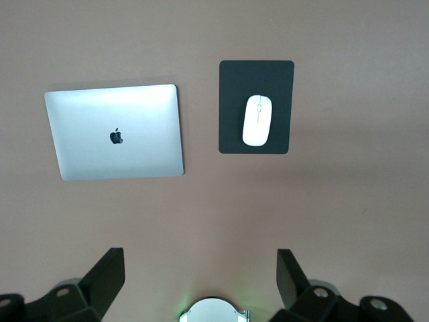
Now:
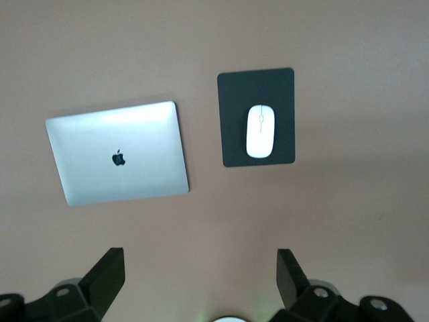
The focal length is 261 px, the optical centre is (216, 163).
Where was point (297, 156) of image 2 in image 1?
[291, 148]
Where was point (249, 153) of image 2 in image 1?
[244, 141]
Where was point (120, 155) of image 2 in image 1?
[118, 133]
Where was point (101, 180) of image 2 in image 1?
[97, 157]
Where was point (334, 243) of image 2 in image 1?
[318, 234]
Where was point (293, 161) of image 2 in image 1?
[286, 152]
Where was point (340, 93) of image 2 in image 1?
[336, 90]
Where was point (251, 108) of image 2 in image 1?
[250, 97]
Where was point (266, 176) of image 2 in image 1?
[259, 165]
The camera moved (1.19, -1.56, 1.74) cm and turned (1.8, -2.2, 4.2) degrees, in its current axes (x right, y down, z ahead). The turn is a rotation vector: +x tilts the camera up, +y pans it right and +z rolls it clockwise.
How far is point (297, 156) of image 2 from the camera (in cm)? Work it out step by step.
Match in image 1: (291, 148)
Lens distortion: small
With the camera's turn undone = (291, 148) rotated by (-1.8, 2.2, -4.2) degrees = (301, 150)
Disparity in y = 150 - 156 = -6 px, too small to triangulate
Estimated depth: about 59.3 cm
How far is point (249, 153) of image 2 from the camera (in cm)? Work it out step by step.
Match in image 1: (244, 141)
Lens distortion: small
With the camera's turn undone = (244, 141) rotated by (-1.8, 2.2, -4.2) degrees = (253, 147)
Disparity in y = 147 - 153 = -6 px, too small to triangulate
Estimated depth: about 57.6 cm
